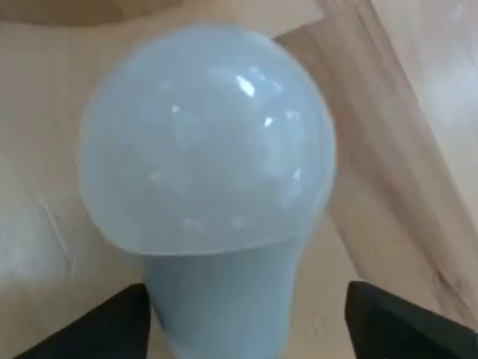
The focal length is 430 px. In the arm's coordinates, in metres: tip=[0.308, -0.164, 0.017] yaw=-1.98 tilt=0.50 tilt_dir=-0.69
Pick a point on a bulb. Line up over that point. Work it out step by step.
Bulb: at (207, 177)
Going straight down, the gripper lands at: (261, 301)
Error right in the picture ≈ -0.017 m
Error up in the picture ≈ 0.026 m
Picture right, in the arm's axes = (cos(yaw), sin(yaw)) = (cos(-1.98), sin(-1.98)) = (-0.398, -0.917)
Picture up, in the arm's axes = (-sin(yaw), cos(yaw)) = (0.917, -0.398)
Move = error right * picture right + error up * picture up = -0.017 * (-0.398, -0.917) + 0.026 * (0.917, -0.398) = (0.031, 0.005) m
Goal = tip + move = (0.308, -0.164) + (0.031, 0.005) = (0.339, -0.159) m
Length of the move = sqrt(0.031^2 + 0.005^2) = 0.031 m
Lined up to begin with (within 0.02 m)? 0.031 >= 0.02, so no
